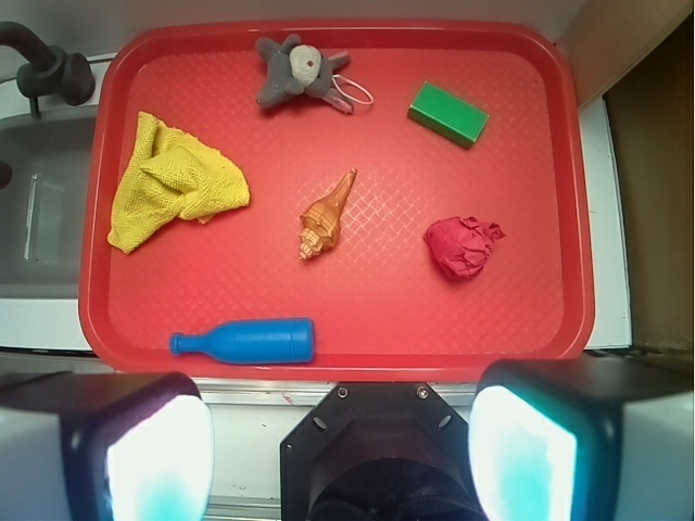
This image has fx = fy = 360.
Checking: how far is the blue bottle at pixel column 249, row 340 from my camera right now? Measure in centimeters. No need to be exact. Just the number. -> 27
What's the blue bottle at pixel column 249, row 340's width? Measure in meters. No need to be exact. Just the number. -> 0.03
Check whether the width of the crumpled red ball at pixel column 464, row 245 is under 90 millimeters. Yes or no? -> Yes.
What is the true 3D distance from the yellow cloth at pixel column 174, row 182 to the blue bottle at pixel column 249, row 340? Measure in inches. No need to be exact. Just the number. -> 6
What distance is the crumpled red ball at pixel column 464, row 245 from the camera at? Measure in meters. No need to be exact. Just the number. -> 0.28
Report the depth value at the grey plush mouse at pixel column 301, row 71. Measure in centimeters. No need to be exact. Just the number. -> 30
